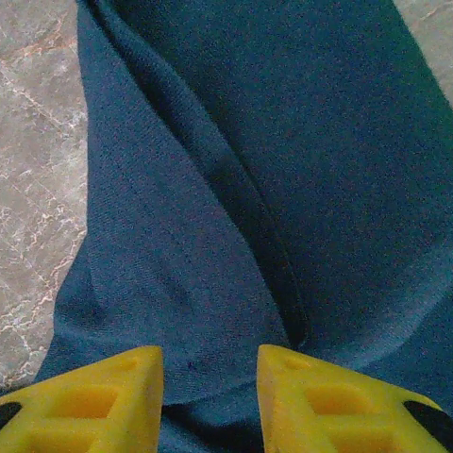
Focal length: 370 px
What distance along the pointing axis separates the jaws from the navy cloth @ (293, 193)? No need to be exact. Approx. 2cm.
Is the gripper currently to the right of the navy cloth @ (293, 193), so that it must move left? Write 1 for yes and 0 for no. 0
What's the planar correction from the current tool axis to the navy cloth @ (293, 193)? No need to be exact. Right 2cm; up 4cm.
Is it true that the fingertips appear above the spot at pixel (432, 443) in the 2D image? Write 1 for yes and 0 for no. 1.
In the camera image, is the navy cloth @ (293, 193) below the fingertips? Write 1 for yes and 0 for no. 0.
